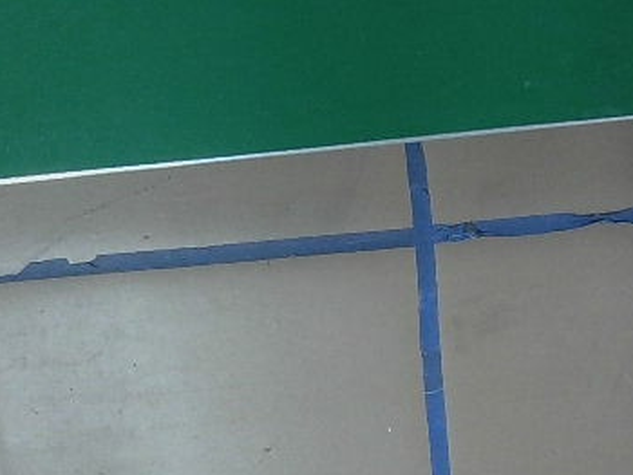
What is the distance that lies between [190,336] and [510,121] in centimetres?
20.5

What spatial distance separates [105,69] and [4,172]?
0.06m

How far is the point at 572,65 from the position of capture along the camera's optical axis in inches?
14.23

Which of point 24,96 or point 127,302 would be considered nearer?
point 24,96

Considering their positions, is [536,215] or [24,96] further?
[536,215]

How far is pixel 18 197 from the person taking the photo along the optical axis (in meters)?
0.45

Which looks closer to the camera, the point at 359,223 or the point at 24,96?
the point at 24,96

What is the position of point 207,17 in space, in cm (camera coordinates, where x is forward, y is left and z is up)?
(37.0, 4.7, 9.5)

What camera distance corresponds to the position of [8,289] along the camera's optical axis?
1.503ft

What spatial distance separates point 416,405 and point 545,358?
7.3 cm

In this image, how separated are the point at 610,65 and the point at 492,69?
50mm

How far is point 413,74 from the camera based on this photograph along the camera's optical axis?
0.37 meters

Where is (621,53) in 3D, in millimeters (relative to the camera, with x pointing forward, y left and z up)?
(360, -130, 79)

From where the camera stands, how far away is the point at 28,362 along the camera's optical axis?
1.511 ft

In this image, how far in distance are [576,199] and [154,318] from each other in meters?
0.23

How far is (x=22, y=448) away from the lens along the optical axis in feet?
1.52

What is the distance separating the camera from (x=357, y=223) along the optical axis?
44.5 centimetres

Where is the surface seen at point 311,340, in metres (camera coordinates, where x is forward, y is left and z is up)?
(0.451, 0.002, -0.056)

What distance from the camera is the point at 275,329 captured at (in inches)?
17.77

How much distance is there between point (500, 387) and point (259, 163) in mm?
176

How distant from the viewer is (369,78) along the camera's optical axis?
0.37 m
